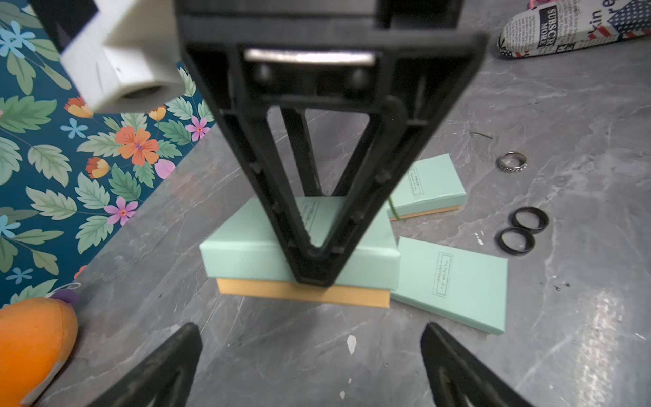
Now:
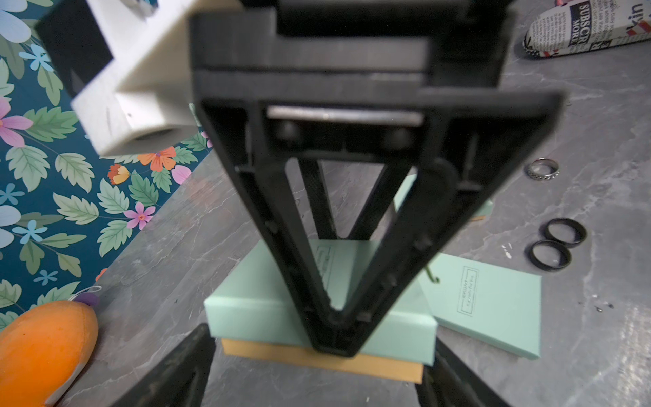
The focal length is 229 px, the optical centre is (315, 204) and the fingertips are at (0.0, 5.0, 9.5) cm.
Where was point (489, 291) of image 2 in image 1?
[461, 274]
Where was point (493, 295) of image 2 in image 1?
[465, 278]
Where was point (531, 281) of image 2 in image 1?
[499, 263]
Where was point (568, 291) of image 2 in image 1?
[532, 272]
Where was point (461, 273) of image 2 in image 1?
[437, 258]
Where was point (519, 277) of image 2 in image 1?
[488, 260]
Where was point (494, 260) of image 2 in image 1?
[467, 246]
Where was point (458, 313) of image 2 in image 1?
[433, 295]
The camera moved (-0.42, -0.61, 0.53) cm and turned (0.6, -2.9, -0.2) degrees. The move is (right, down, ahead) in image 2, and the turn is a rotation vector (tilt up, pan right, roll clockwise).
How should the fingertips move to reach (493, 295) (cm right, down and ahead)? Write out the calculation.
In image 1: (465, 278)
Lens distortion: small
With the camera's turn undone = (465, 278) rotated by (-0.6, 2.9, 0.2) degrees = (482, 284)
Parallax in x = 482 − 493 = -11 px
Pixels from centre = 482 − 315 = 167 px
Depth = (focal length × move right − pixels from centre × move ahead) / parallax = (229 × (-0.42) − 167 × 0.53) / (-11) = (-96.18 − 88.51) / (-11) = -184.69 / (-11) = 16.8 cm
Right of the camera ≈ 13.2 cm
Down from the camera ≈ 6.3 cm
Offset = (right, down, depth) − fingertips = (13.2, 6.3, 16.8) − (0.0, 5.0, 9.5) = (13.2, 1.3, 7.3) cm
Would the fingertips close on that exact spot? no
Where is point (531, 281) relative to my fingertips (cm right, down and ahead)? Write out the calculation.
In image 1: (499, 263)
Lens distortion: small
With the camera's turn undone = (499, 263) rotated by (-0.6, 2.9, 0.2) degrees = (519, 269)
Parallax in x = 519 − 531 = -12 px
Pixels from centre = 519 − 315 = 204 px
Depth = (focal length × move right − pixels from centre × move ahead) / parallax = (229 × (-0.42) − 204 × 0.53) / (-12) = (-96.18 − 108.12) / (-12) = -204.3 / (-12) = 17.0 cm
Right of the camera ≈ 16.2 cm
Down from the camera ≈ 5.4 cm
Offset = (right, down, depth) − fingertips = (16.2, 5.4, 17.0) − (0.0, 5.0, 9.5) = (16.2, 0.4, 7.5) cm
Would the fingertips close on that exact spot? no
